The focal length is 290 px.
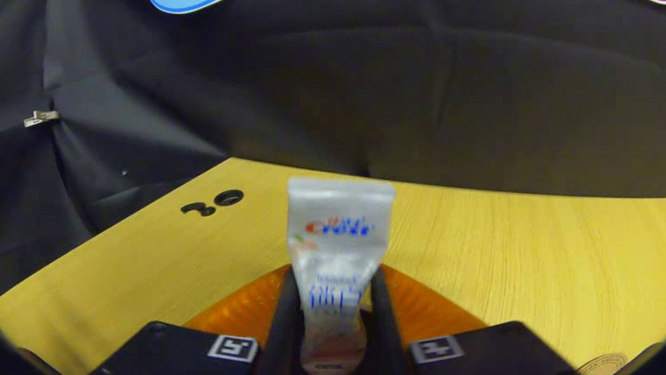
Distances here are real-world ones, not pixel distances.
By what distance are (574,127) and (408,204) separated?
25.6 cm

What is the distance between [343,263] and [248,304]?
49 mm

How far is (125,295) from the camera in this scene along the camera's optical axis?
0.25 m

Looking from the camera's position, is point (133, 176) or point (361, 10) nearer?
point (361, 10)

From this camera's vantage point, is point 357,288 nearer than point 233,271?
Yes

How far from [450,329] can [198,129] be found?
1.871 feet

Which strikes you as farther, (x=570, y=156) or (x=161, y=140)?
(x=161, y=140)

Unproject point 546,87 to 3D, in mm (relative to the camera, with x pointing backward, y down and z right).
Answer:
(-230, -114, 240)

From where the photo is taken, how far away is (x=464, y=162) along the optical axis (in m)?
0.36

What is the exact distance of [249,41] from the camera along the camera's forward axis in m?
0.33

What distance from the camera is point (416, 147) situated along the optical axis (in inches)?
14.64

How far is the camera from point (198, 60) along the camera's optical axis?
0.38 m

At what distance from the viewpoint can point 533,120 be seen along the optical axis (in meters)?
0.27

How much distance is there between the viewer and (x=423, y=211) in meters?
0.37

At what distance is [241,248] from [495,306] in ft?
0.96

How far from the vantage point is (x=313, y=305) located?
12.0 cm

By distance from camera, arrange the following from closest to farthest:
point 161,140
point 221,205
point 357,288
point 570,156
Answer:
point 357,288 < point 570,156 < point 221,205 < point 161,140

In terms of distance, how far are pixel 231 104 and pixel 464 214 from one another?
16.01 inches

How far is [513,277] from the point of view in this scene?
238 mm

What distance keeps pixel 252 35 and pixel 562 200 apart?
0.53m

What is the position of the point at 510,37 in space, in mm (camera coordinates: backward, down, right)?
(-207, -164, 183)

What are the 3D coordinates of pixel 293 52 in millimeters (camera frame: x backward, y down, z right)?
(-318, -193, -51)

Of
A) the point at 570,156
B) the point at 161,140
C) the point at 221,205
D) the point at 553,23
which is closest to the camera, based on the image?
the point at 553,23
